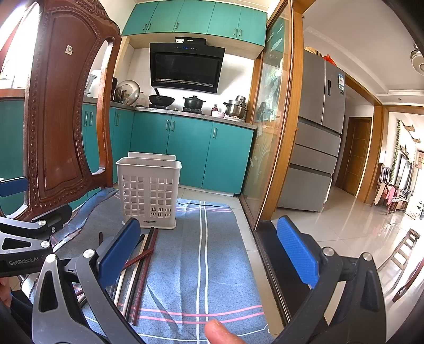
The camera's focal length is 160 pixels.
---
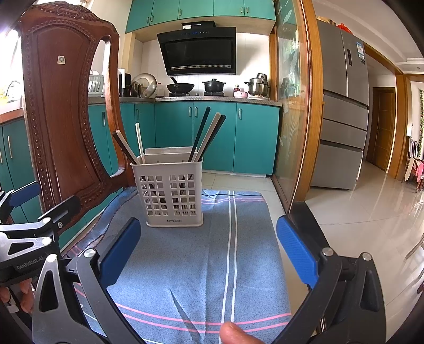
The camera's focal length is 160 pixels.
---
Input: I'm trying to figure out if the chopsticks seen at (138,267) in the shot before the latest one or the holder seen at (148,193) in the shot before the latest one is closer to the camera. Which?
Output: chopsticks
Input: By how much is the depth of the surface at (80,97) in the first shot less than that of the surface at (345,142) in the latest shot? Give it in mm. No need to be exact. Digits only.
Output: 916
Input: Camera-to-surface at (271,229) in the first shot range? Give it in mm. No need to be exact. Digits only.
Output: 1212
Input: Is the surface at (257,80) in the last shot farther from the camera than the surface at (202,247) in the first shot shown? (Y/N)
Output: Y
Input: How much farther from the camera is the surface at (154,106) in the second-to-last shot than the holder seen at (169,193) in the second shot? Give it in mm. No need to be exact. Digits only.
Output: 1343
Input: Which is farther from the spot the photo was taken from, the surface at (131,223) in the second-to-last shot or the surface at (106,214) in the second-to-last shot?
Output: surface at (106,214) in the second-to-last shot
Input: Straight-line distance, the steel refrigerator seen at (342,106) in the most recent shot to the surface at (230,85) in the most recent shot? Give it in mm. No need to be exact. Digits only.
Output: 1297
